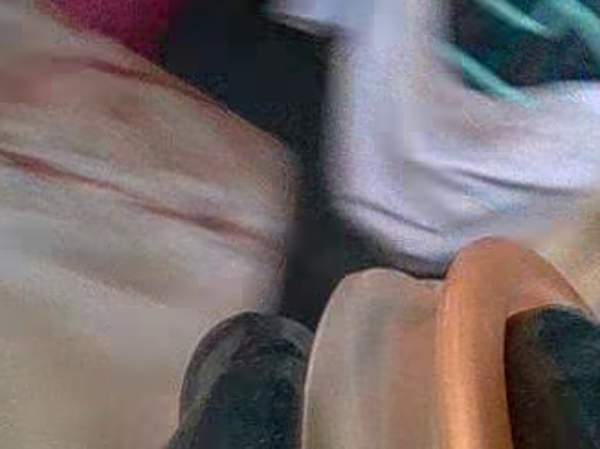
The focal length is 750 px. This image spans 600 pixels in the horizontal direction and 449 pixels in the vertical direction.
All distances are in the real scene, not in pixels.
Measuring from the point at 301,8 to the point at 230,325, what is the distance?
0.439m

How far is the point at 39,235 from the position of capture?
0.306m

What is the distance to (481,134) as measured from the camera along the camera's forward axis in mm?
514

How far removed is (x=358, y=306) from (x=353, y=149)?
0.504 meters

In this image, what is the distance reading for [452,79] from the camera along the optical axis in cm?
53.7

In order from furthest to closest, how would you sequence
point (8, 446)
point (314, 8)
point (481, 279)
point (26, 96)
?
point (314, 8) > point (26, 96) > point (8, 446) > point (481, 279)

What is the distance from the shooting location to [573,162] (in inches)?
18.18

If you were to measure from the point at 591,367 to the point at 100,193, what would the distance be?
31.2 cm

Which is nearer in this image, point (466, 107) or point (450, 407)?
point (450, 407)

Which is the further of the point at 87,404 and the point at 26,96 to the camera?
the point at 26,96

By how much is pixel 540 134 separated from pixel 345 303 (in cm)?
43.7

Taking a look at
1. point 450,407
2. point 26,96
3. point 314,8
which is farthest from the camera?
point 314,8

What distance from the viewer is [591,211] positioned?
0.448 meters

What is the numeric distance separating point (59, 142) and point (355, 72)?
0.273 metres

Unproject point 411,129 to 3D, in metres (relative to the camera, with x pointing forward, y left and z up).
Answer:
(0.538, -0.081, 0.067)

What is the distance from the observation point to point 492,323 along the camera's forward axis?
8.5 centimetres

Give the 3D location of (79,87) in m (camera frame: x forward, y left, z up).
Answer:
(0.433, 0.122, 0.076)

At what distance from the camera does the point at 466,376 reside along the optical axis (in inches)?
2.91

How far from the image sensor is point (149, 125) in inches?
17.55

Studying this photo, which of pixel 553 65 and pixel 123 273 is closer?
pixel 123 273

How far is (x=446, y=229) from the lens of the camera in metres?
0.509

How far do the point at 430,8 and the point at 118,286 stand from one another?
13.79 inches

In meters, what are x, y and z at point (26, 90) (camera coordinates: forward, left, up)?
(0.394, 0.138, 0.067)
